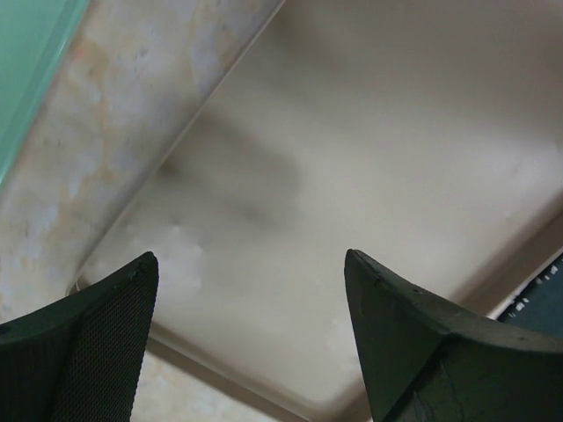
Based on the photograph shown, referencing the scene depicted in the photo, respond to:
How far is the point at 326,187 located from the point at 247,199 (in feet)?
0.135

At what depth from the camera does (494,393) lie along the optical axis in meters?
0.061

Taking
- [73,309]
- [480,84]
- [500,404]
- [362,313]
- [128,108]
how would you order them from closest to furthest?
1. [500,404]
2. [73,309]
3. [362,313]
4. [128,108]
5. [480,84]

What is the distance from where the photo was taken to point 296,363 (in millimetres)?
237

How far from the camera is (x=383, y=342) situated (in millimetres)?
108

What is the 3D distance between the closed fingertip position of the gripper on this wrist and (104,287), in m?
0.061

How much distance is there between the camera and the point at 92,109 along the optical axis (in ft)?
0.539

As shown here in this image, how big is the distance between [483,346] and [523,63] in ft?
0.600

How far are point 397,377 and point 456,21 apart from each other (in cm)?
16.2

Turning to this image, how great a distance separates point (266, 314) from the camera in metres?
0.220

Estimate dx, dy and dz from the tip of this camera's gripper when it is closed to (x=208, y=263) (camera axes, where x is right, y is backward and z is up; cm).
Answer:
(-2.7, -5.3, -0.9)

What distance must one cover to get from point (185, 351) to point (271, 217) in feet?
0.316

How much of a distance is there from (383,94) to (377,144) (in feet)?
0.080

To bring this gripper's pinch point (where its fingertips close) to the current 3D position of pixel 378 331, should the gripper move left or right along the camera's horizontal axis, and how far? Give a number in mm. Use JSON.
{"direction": "right", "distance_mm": 40}

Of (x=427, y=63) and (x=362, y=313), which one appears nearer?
(x=362, y=313)

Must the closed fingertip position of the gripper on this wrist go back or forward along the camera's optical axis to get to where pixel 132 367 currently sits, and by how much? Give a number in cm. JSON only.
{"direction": "back", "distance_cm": 3.6}

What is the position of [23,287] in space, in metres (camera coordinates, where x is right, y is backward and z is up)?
(-0.135, -0.188, -0.040)

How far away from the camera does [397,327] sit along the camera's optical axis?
99mm

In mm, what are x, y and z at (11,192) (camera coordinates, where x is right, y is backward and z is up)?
(-128, -169, 9)

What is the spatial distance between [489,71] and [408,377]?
164 mm

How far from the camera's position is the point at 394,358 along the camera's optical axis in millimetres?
101

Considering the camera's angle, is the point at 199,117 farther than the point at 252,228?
No

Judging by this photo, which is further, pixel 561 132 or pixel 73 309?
pixel 561 132

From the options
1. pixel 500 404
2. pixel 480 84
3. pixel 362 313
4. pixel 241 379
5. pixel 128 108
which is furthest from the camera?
pixel 241 379

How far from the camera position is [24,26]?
0.145m

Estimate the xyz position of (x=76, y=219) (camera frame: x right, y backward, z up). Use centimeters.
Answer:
(-10.1, -18.1, -0.4)

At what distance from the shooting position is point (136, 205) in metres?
0.183
